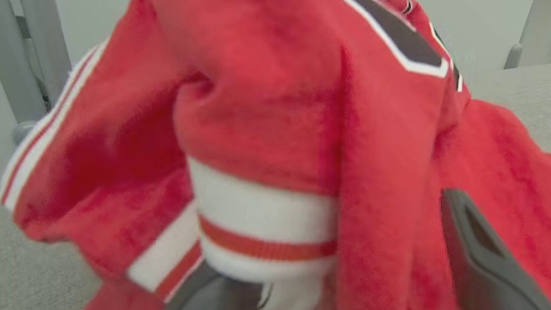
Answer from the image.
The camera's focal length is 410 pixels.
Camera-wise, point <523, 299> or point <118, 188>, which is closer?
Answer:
Point <523, 299>.
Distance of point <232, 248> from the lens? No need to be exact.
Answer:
84 millimetres.
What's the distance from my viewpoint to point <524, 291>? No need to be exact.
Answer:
67 millimetres.
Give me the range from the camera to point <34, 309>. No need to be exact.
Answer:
216 millimetres.
